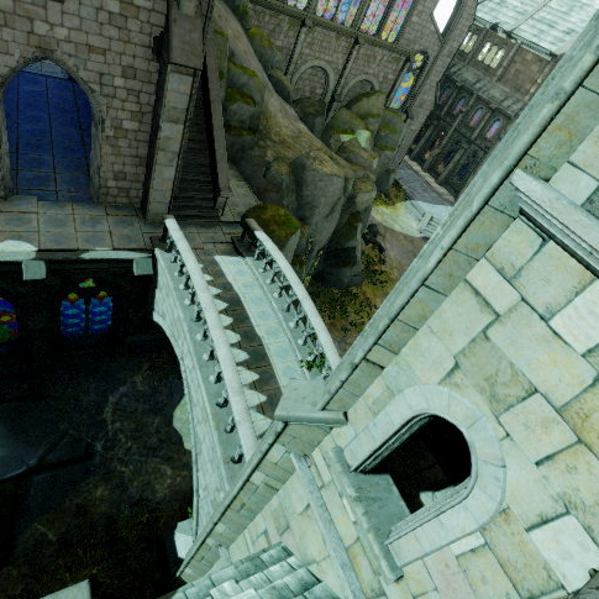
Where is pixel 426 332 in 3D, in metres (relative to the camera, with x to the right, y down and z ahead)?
(1.25, 0.32, 3.97)

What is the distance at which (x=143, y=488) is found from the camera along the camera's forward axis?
1460 centimetres

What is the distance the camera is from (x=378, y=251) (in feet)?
98.5

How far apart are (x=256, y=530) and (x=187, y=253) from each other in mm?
7479

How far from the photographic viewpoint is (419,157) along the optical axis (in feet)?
149

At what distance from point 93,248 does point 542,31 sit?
4315 centimetres

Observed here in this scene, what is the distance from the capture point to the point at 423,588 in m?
4.33

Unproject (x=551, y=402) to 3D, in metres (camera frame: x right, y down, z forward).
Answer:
(1.88, 0.76, 3.06)

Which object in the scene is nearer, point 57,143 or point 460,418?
point 460,418

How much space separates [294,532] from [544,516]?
438 cm

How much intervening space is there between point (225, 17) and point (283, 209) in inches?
435

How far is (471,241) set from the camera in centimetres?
334

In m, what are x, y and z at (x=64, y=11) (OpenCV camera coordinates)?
(-6.24, -7.66, 9.91)

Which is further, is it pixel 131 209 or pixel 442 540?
pixel 131 209

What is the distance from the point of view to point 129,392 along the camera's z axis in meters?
16.4

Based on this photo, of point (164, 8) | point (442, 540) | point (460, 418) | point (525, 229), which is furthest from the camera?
point (164, 8)

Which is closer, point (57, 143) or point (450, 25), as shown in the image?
point (57, 143)

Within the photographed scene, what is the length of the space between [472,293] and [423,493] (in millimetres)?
4134

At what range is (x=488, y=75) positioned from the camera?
39195 mm

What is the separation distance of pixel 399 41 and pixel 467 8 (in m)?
6.46

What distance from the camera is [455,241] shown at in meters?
3.36

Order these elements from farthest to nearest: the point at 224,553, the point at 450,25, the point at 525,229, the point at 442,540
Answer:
the point at 450,25
the point at 224,553
the point at 442,540
the point at 525,229

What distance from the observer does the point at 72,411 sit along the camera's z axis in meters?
15.6
